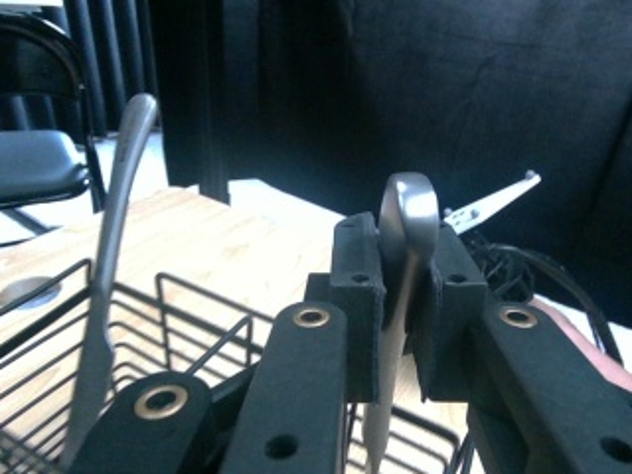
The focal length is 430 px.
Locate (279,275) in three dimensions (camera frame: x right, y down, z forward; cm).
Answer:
(-3.8, 4.2, 47.0)

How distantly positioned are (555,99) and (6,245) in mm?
1554

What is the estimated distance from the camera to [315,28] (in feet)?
4.250

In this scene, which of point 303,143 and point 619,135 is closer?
point 619,135

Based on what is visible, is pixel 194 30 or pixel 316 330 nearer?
pixel 316 330

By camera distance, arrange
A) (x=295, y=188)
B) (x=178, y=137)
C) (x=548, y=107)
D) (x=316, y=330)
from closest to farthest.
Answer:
1. (x=316, y=330)
2. (x=548, y=107)
3. (x=178, y=137)
4. (x=295, y=188)

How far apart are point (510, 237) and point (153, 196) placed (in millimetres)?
943

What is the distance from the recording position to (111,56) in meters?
2.149

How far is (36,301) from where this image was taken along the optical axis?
16.08 inches

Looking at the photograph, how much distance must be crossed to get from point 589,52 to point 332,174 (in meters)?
0.808

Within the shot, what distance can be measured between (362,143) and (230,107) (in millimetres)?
488

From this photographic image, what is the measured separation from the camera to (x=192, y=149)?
1493 millimetres

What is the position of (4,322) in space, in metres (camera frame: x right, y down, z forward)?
(-0.263, 0.073, 0.384)

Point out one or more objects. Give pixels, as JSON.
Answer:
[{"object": "utensil", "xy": [409, 224]}, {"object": "black wire basket", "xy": [20, 330]}]

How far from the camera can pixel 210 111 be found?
56.23 inches

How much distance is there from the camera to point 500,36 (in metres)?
0.993

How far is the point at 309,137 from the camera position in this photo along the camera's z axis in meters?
1.460

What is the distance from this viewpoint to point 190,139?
1.477m
